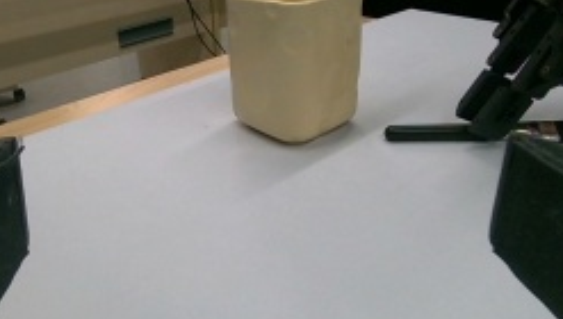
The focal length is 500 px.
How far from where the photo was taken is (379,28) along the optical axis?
0.67m

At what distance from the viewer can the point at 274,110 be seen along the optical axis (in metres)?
0.37

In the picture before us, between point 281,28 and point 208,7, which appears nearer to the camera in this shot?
point 281,28

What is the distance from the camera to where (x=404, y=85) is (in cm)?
49.0

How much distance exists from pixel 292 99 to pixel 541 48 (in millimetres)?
160

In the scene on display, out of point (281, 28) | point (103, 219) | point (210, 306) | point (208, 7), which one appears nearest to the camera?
point (210, 306)

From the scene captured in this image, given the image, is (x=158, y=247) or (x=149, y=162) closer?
(x=158, y=247)

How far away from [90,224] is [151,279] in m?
0.07

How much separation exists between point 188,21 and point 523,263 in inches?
67.28

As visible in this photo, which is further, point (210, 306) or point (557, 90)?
point (557, 90)

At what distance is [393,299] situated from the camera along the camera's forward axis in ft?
0.82

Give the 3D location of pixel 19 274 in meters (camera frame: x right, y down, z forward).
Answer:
(-0.144, 0.064, 0.257)

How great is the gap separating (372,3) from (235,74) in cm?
118.6

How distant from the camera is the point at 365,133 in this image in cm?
40.3

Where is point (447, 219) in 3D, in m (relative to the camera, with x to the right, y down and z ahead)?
(0.094, 0.034, 0.306)

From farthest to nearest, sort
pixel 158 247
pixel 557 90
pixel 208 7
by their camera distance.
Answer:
pixel 208 7 > pixel 557 90 > pixel 158 247

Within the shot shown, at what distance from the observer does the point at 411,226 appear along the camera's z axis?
30.0cm

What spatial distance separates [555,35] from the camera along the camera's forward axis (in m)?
0.33

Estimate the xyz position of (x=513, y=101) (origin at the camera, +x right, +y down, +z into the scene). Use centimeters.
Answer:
(15.5, -4.0, 36.1)

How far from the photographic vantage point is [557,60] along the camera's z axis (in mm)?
329

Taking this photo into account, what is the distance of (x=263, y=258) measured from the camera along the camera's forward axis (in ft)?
0.90

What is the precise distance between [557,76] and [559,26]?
0.102 ft

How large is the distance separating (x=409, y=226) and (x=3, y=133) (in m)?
0.39
